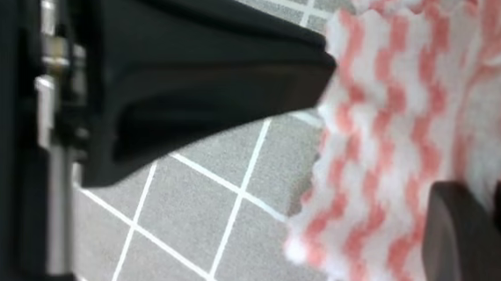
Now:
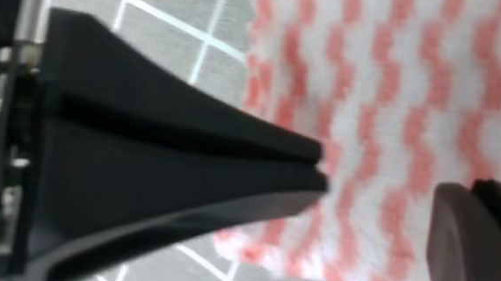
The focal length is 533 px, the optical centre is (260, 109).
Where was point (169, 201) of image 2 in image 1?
moved
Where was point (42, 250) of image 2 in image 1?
moved
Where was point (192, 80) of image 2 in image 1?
[256, 143]
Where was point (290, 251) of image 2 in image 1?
out of view
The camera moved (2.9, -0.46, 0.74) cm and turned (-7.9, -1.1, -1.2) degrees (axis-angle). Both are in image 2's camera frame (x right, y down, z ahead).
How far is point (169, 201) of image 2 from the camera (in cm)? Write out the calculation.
Same point in image 1: it moved, so can't triangulate
Depth: about 10.4 cm
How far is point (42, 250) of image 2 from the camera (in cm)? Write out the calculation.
Same point in image 1: it moved, so can't triangulate
Depth: about 9.1 cm
